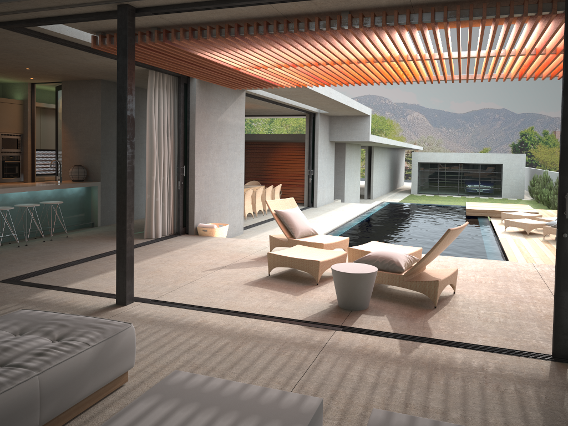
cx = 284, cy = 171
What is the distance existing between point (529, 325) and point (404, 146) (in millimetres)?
24366

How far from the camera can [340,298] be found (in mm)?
4940

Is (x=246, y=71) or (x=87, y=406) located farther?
(x=246, y=71)

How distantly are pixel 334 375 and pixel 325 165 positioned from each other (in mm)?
14574

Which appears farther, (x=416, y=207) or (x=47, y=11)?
(x=416, y=207)

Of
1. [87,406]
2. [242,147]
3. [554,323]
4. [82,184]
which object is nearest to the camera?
[87,406]

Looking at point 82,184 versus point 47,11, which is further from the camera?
point 82,184

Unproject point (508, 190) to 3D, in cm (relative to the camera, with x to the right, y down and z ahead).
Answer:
(1397, 116, 3053)

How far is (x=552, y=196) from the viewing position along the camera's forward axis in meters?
22.6

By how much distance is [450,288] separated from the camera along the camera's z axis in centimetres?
577

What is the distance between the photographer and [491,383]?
10.9ft

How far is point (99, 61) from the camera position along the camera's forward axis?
310 inches

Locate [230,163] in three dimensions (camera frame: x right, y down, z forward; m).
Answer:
(-1.15, -0.18, 10.49)

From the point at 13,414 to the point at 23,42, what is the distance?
5.56 meters

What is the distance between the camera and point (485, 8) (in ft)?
14.4

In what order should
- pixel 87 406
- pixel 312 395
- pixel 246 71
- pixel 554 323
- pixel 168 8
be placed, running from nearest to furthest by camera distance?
pixel 87 406 → pixel 312 395 → pixel 554 323 → pixel 168 8 → pixel 246 71

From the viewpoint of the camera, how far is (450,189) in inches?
1253

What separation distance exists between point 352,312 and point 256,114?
1379 centimetres

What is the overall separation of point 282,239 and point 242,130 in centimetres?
415

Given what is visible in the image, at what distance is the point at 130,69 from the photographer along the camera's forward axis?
4.79m

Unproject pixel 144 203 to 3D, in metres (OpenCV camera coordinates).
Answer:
(-3.20, 0.72, 11.24)

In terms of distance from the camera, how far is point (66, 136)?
10.1 m

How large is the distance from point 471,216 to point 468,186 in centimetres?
1730
